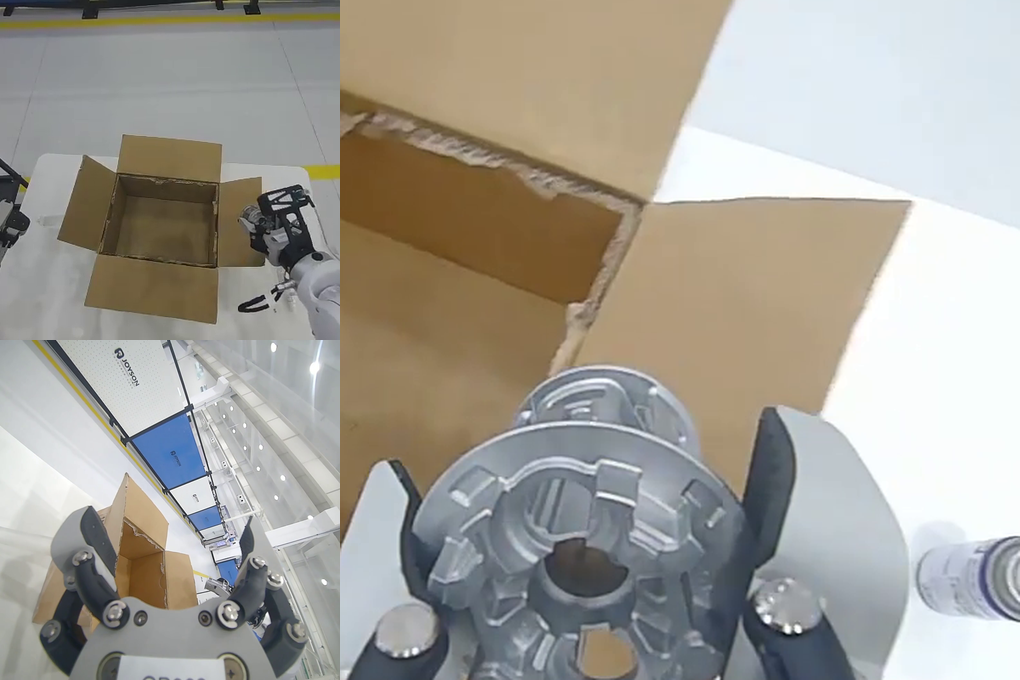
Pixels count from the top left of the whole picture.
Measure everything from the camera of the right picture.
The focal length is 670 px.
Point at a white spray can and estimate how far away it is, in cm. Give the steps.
Position in the image: (987, 578)
Edge pixels: (992, 539), (992, 619)
Apparent span = 619 − 539 = 80 px
True span ≈ 4.2 cm
Distance = focal length × true span ÷ apparent span = 670 × 4.2 ÷ 80 = 35.2 cm
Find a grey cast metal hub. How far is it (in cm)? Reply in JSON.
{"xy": [577, 567], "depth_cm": 11.3}
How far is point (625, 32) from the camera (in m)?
0.307
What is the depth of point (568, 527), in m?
0.104
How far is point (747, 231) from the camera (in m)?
0.248
